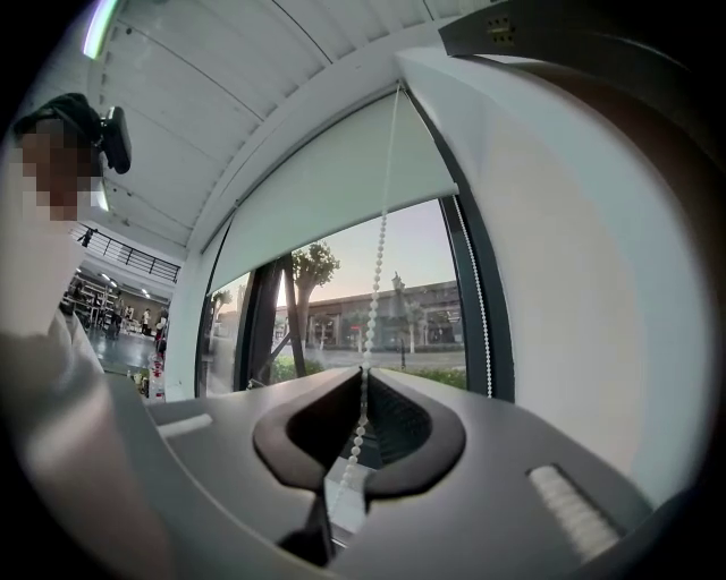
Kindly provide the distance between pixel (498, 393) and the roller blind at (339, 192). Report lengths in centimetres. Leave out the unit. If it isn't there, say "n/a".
67.9
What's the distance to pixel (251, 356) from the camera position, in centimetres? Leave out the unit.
63.4
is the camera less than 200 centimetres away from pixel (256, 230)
Yes.
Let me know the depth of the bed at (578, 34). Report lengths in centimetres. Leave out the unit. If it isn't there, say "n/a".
n/a
